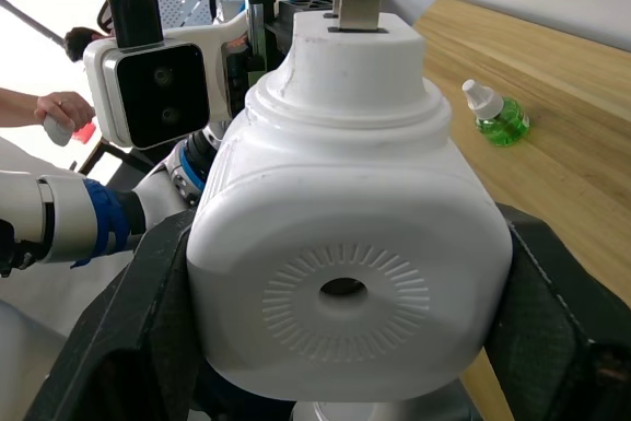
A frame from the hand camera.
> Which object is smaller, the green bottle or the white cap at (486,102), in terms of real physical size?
the white cap
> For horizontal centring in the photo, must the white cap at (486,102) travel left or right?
left
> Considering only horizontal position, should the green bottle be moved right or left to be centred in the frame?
left
